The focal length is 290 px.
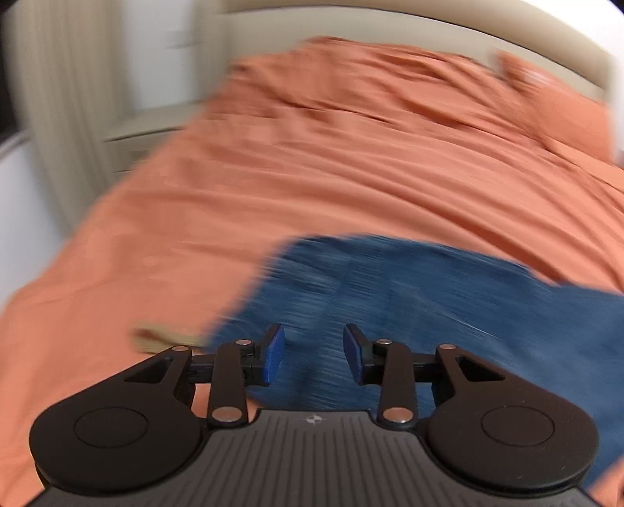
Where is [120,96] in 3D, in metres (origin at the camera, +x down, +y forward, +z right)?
(-0.714, 0.928, -0.831)

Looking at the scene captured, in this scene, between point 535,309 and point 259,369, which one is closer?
point 259,369

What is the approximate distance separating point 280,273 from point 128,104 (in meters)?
1.314

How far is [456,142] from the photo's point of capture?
0.575 meters

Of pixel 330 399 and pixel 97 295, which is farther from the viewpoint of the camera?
pixel 97 295

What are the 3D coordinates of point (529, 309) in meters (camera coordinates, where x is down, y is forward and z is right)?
(0.061, 0.268, 0.260)

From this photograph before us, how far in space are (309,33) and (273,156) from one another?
0.720 m

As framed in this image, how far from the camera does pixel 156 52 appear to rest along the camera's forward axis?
3.037ft

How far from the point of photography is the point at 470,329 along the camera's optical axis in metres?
0.229

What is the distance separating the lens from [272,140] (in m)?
0.530

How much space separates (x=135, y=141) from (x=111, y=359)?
3.267 ft

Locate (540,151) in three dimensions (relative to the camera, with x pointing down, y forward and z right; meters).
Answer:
(-0.300, 0.580, 0.645)

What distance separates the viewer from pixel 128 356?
222 millimetres

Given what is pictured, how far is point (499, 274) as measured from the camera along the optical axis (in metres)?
0.300

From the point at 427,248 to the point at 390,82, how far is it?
0.570 metres

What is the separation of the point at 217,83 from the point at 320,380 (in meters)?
1.129

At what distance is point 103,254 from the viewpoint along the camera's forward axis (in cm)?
30.5

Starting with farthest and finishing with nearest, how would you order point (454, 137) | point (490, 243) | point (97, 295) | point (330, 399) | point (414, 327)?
point (454, 137), point (490, 243), point (97, 295), point (414, 327), point (330, 399)

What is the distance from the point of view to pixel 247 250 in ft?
1.062

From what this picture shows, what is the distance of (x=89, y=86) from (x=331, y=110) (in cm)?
91.9

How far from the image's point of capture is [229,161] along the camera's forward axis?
45.2 centimetres

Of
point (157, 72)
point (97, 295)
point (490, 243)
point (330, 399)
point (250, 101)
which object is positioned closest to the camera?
point (330, 399)
